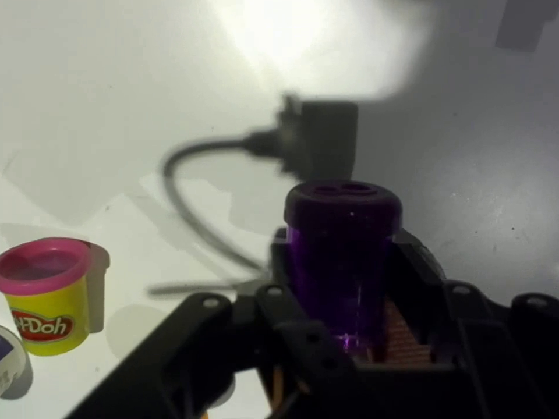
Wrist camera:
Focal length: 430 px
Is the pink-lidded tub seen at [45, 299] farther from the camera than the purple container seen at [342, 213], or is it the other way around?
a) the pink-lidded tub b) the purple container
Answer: a) the pink-lidded tub
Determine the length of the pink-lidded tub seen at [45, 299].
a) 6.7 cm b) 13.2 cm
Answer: a) 6.7 cm
